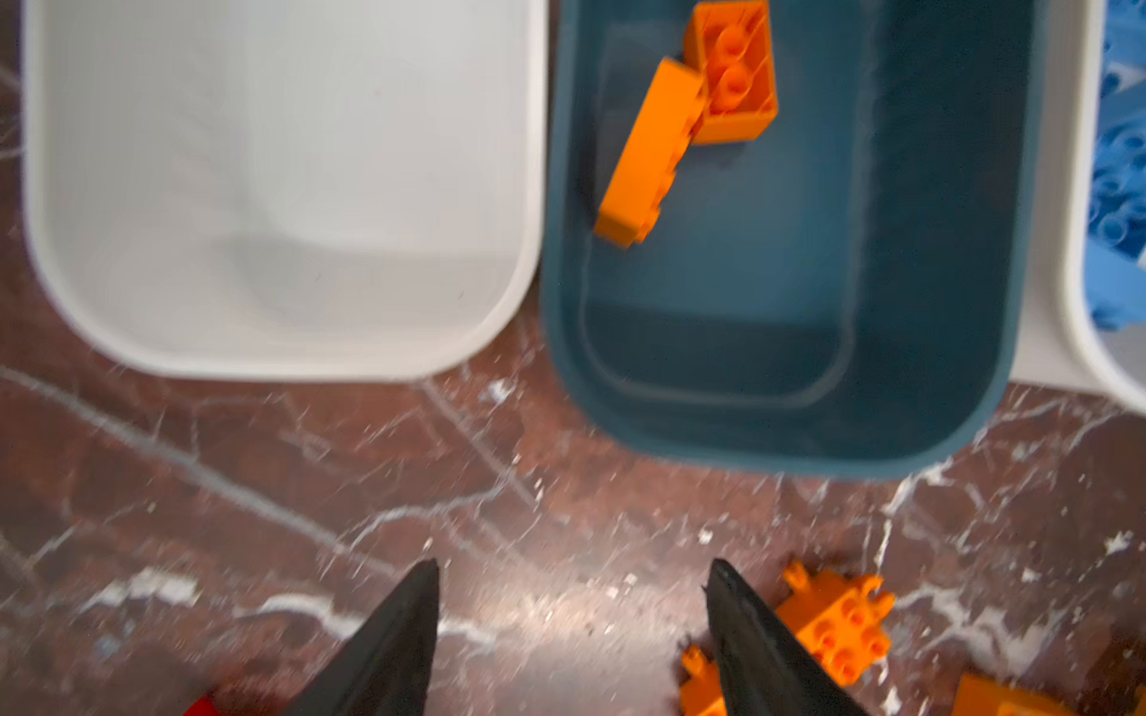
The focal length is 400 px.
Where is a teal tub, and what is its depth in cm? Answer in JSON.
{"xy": [775, 455], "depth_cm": 13.6}
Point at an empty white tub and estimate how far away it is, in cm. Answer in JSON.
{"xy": [311, 369], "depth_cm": 13.1}
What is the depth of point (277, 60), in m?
0.19
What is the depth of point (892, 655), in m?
0.21
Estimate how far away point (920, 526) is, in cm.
20.7
